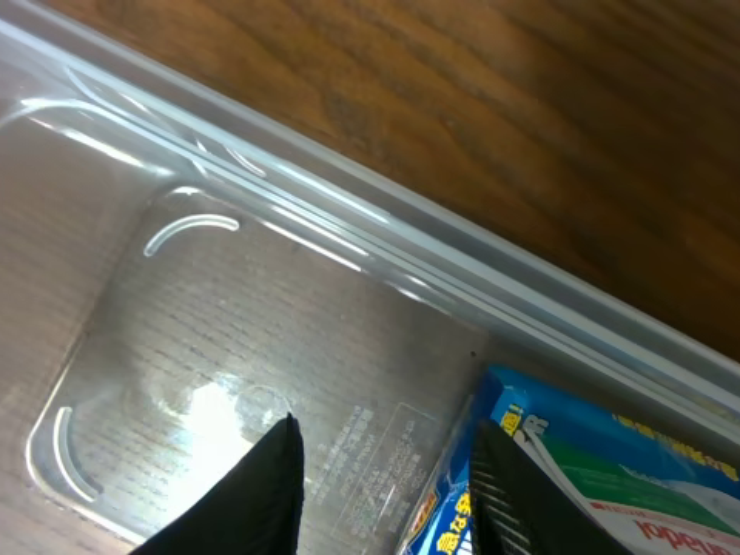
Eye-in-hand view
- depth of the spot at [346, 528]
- 163 millimetres
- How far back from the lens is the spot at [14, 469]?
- 162 millimetres
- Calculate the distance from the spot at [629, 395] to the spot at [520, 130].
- 95 millimetres
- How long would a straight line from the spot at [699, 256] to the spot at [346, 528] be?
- 148 millimetres
